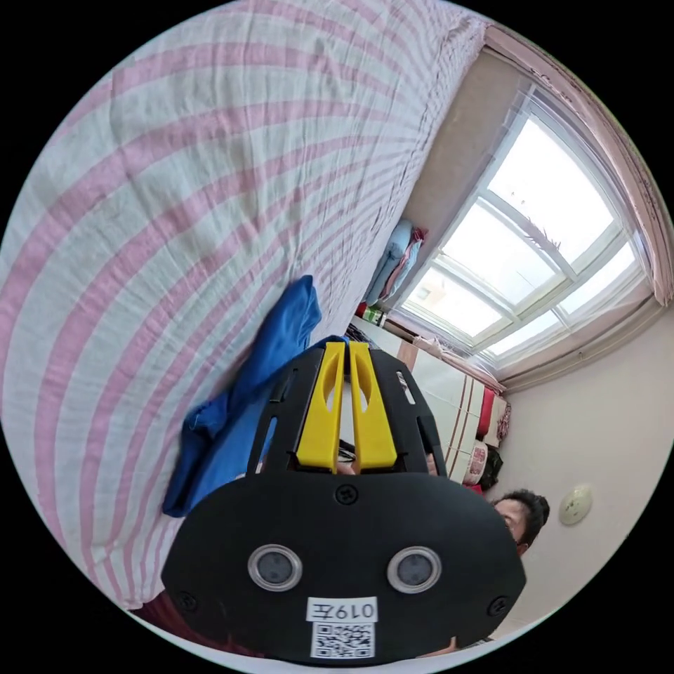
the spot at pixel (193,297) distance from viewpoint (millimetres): 103
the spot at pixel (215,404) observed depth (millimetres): 164
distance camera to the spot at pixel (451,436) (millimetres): 2125
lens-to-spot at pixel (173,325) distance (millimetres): 95
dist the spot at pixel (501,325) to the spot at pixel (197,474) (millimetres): 3373
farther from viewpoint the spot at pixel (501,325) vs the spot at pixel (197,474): spot at pixel (501,325)
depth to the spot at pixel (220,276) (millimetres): 119
